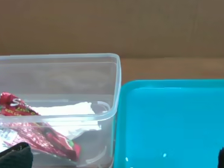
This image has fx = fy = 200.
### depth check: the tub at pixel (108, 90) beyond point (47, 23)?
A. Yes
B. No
B

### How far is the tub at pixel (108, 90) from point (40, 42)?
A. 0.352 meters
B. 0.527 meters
A

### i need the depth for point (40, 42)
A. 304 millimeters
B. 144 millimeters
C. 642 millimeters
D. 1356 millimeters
C

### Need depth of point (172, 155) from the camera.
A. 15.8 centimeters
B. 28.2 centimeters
B

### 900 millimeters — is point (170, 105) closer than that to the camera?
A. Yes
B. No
A

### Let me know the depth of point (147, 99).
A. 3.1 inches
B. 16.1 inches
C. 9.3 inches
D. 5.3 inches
B

